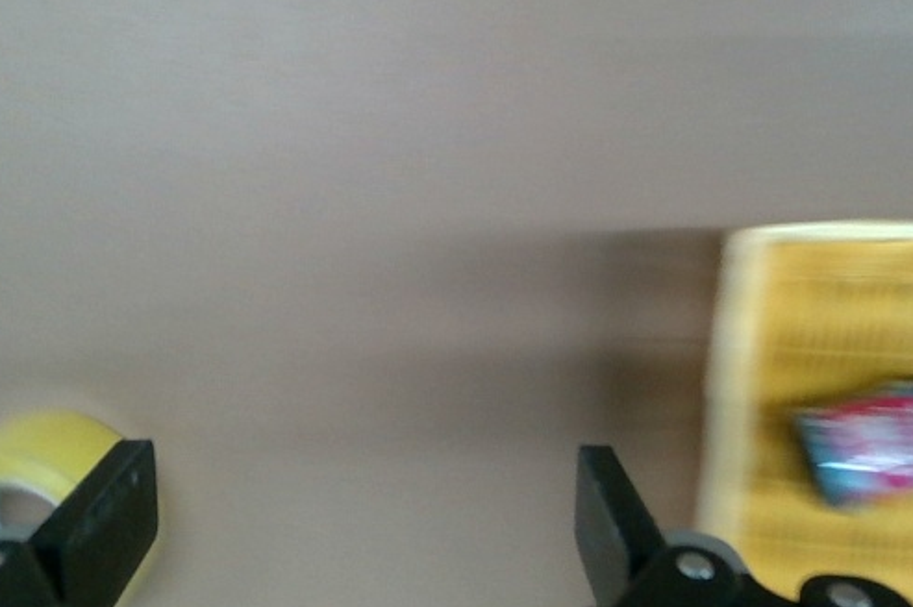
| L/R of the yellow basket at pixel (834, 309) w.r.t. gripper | right |
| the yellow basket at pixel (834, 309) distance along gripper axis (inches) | 7 |
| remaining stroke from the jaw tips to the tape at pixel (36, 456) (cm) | 19 |
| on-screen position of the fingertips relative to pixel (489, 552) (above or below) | above |
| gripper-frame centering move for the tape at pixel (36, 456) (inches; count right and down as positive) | [-7, 4] |
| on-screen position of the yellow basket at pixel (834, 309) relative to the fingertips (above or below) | above |
